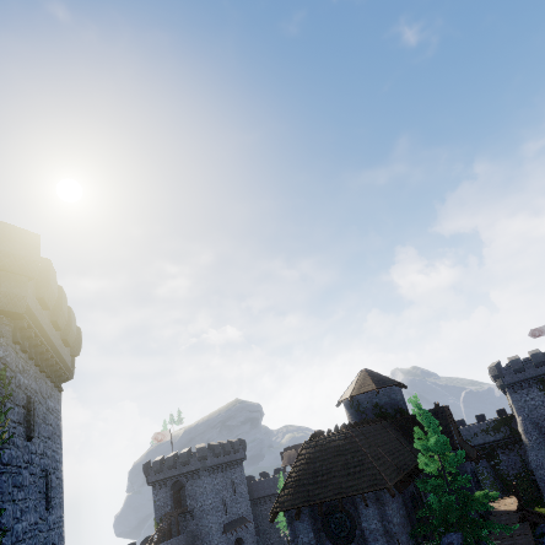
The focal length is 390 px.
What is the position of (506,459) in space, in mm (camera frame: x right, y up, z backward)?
(31477, -25220, -48510)

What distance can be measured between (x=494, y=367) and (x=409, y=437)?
26553mm

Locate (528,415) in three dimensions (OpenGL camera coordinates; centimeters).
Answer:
(3280, -1839, -4627)

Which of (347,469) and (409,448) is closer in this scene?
(347,469)

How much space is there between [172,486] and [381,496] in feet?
154

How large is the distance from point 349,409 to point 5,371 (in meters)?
27.0

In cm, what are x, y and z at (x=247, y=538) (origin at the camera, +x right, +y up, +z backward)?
(-340, -3935, -5619)

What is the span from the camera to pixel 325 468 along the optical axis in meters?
21.4

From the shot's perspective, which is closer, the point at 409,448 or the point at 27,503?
the point at 27,503

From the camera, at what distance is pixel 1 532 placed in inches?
464

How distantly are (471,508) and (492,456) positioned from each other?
38.8 metres

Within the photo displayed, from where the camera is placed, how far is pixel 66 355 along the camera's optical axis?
22.2 m

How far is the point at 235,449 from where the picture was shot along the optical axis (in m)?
60.7

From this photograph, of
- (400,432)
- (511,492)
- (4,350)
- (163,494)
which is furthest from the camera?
(163,494)

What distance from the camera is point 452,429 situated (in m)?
28.9

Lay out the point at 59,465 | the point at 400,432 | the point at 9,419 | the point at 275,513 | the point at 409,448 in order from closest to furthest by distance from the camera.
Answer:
the point at 9,419
the point at 59,465
the point at 275,513
the point at 409,448
the point at 400,432

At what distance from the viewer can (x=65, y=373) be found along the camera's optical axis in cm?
2195

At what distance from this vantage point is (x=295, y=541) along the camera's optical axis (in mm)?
20611

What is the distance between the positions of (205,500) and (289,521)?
37.9 meters

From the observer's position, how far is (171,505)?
182ft

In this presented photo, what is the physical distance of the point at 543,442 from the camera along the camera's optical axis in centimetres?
4432

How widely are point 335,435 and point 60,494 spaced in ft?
47.2

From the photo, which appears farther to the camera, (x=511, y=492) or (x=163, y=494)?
(x=163, y=494)
